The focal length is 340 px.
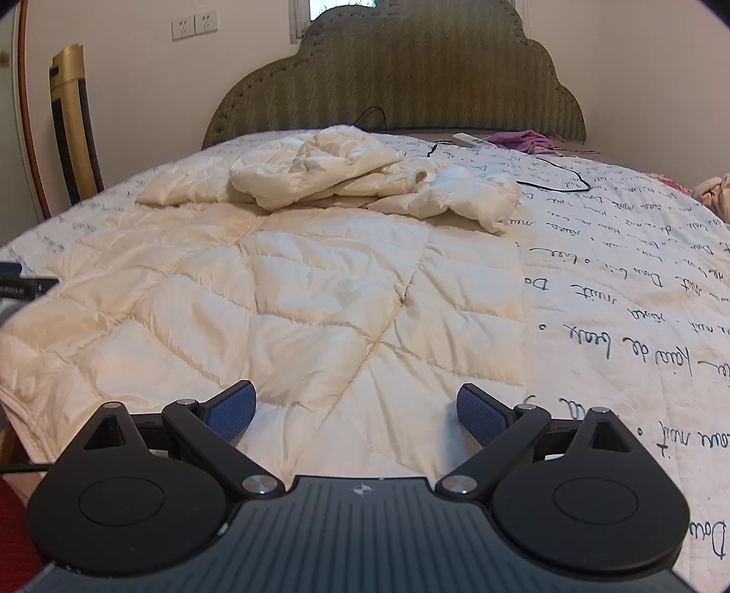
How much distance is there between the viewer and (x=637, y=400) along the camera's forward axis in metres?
0.152

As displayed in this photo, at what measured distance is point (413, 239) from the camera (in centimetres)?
28.8

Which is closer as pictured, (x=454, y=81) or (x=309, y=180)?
(x=309, y=180)

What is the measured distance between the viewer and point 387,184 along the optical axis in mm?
355

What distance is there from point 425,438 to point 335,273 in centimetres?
13.7

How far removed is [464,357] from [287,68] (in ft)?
4.036

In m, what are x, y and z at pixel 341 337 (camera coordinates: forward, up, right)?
(0.185, -0.016, -0.011)

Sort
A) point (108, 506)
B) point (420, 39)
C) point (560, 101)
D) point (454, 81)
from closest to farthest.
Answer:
point (108, 506) → point (420, 39) → point (454, 81) → point (560, 101)

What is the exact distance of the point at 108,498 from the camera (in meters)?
0.042

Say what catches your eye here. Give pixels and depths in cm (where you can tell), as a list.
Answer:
- padded olive headboard (402, 77): 113.4 cm
- black cable (564, 191)
- white remote (469, 138): 99.0 cm

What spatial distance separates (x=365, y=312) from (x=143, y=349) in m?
0.138

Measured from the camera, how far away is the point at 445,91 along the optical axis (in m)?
1.227

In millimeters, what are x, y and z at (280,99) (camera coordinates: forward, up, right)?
(1033, 743, -287)

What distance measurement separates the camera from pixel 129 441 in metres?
0.062

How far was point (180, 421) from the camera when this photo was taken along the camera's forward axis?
77mm

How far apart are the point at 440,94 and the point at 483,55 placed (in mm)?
328

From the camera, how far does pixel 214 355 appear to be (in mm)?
183

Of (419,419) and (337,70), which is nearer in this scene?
(419,419)
